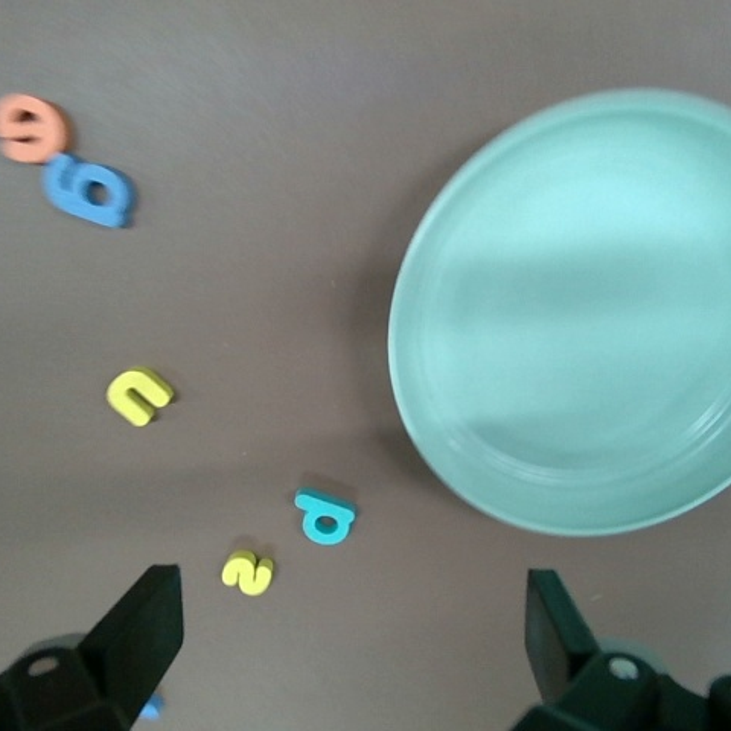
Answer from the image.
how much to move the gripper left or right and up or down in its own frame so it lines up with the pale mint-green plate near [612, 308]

11.3 cm right, 7.4 cm up

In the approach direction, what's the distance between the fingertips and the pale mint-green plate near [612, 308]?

12.2 cm

